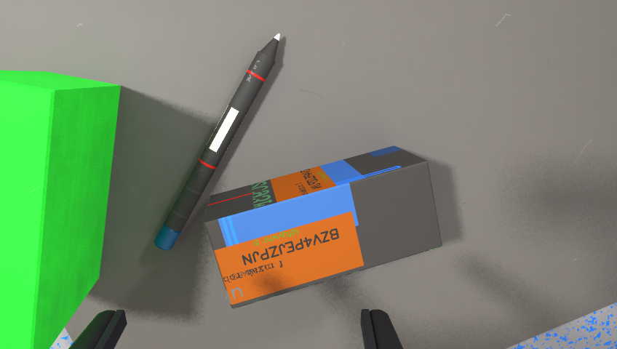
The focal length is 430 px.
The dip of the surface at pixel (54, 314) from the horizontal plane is 90°.
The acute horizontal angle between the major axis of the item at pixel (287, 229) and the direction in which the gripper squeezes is 14°.
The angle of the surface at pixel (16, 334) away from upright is 90°.
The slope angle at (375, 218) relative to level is 0°.
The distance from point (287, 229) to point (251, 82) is 8 cm.
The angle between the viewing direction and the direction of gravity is 16°.
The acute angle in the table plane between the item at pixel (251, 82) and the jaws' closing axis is 60°.
